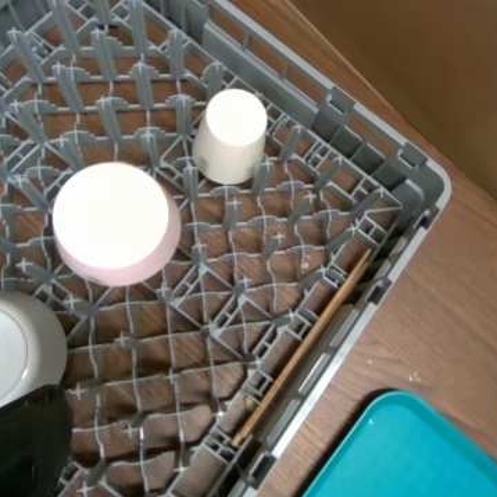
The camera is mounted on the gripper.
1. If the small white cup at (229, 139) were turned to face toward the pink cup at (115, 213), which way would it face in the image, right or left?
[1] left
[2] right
1
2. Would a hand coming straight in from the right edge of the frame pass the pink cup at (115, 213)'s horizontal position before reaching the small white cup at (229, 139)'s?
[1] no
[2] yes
1
